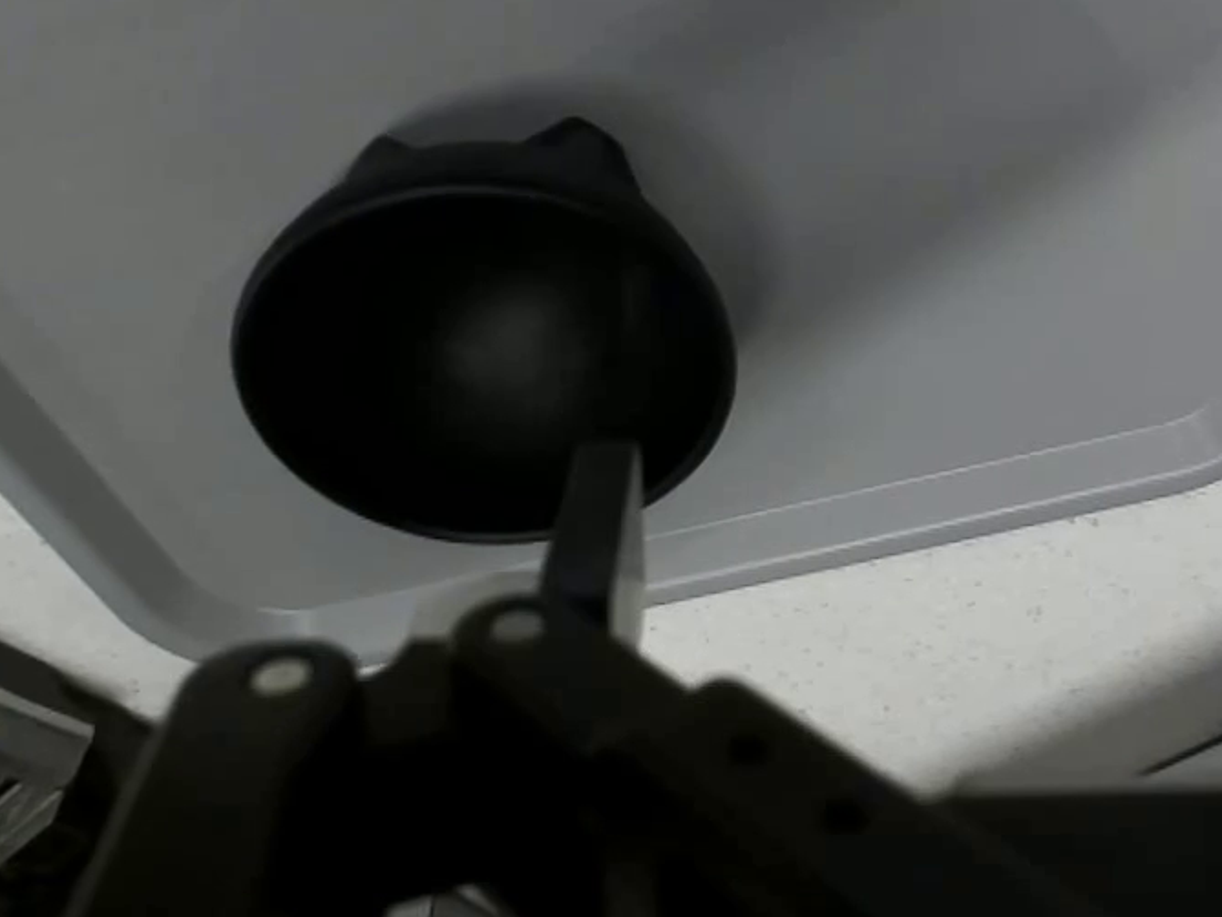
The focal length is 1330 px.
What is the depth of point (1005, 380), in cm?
43.5
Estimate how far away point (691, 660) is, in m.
0.528
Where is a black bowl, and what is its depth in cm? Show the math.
Pixel: (483, 322)
Edges: (235, 361), (724, 313)
Size in pixels = sqrt((724 - 235)^2 + (361 - 313)^2) = 491 px
Real size ≈ 11.8 cm
Distance from the camera = focal length * real size / size in pixels = 1330 * 11.8 / 491 = 32.0 cm
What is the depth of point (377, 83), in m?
0.343
